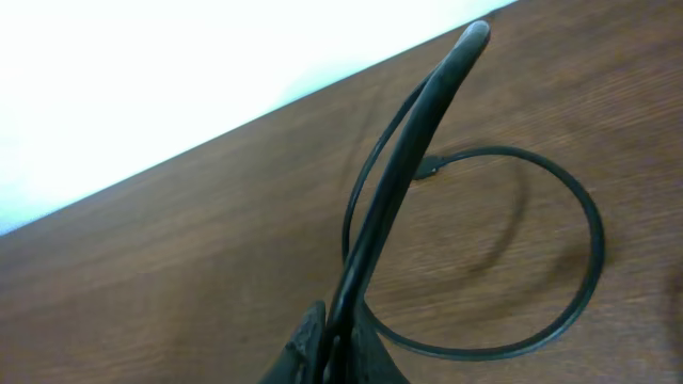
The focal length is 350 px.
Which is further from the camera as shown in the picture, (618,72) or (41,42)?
(41,42)

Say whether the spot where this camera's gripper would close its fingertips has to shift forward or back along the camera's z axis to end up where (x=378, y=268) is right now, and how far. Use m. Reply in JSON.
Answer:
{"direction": "forward", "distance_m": 0.171}

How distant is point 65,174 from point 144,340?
0.271 meters

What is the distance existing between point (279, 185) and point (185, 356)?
0.593 feet

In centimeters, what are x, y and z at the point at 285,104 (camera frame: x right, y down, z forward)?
(-5.9, -9.8, 38.8)

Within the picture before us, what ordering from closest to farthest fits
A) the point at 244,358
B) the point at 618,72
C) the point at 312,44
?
the point at 618,72 < the point at 244,358 < the point at 312,44

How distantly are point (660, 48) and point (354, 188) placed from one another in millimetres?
237

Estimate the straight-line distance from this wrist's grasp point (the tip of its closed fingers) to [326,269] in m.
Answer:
0.194

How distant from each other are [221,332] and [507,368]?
23.1 cm

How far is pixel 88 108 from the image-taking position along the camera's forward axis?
1.189 feet

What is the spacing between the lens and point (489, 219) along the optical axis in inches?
9.59

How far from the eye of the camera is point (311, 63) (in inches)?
13.46

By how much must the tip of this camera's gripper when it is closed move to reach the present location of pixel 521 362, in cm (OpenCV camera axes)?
(10.9, 6.7, 10.9)

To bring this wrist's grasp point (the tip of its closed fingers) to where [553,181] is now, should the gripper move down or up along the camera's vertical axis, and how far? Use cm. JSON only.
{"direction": "up", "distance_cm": 4.1}

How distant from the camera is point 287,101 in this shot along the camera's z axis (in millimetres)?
385

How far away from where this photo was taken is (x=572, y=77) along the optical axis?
10.06 inches

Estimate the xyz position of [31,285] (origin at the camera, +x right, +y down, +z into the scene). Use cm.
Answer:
(-43.3, 13.2, 48.4)

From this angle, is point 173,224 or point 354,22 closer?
point 354,22

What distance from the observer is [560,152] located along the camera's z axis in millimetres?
239

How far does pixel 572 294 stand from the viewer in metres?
0.205

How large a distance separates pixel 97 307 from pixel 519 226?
450 millimetres

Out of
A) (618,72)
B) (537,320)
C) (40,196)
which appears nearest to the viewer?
(537,320)

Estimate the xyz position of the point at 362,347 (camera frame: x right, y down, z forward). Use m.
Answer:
(0.005, 0.030, 0.066)

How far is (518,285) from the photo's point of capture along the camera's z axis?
0.722ft

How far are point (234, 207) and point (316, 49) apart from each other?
0.585 feet

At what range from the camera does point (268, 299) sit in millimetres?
300

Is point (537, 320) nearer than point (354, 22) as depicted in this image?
Yes
